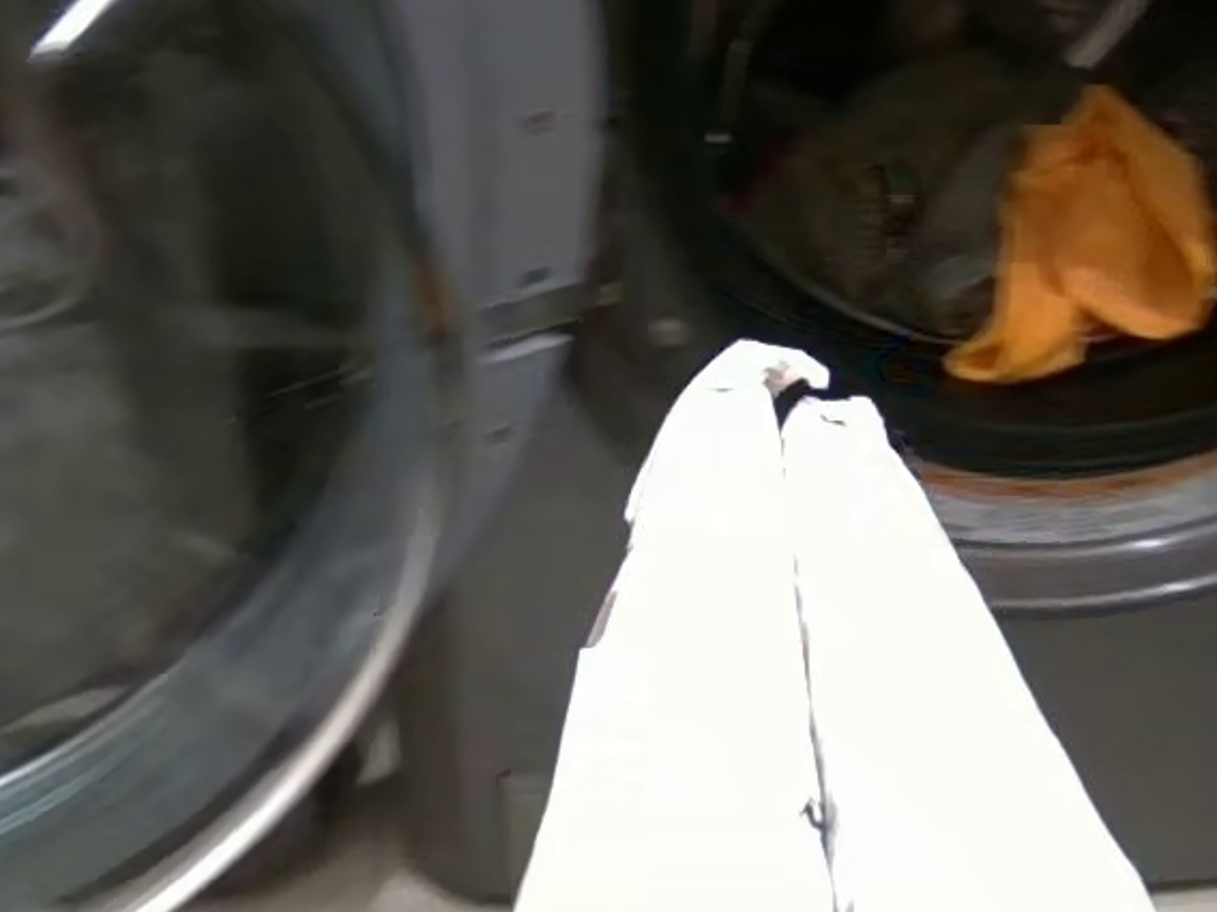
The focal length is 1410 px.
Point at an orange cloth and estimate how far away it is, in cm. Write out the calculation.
Position in the image: (1097, 237)
Endpoints: (1069, 368), (1151, 121)
Span in pixels = sqrt((1151 - 1069)^2 + (368 - 121)^2) = 260 px
Actual span: about 13.7 cm
Distance from the camera = focal length * actual span / span in pixels = 1410 * 13.7 / 260 = 74.3 cm
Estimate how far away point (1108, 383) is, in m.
0.740
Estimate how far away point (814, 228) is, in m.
0.781
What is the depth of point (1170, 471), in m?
0.714
